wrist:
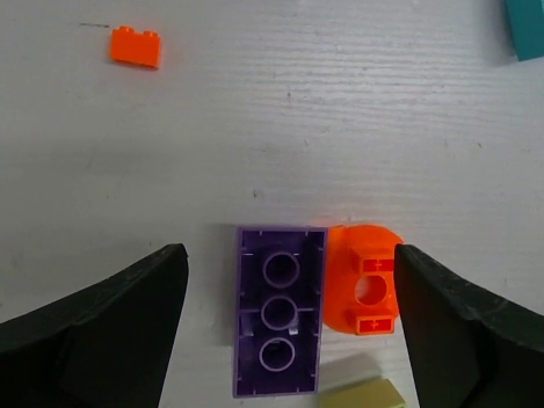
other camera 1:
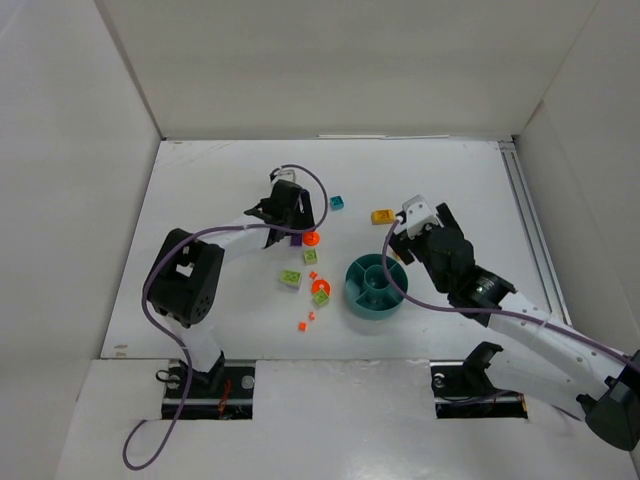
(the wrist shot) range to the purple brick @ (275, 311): 165 millimeters.
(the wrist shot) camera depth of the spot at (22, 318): 92 millimeters.
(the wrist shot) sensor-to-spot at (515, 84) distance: 184 millimeters.
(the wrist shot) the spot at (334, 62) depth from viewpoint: 173 millimeters.
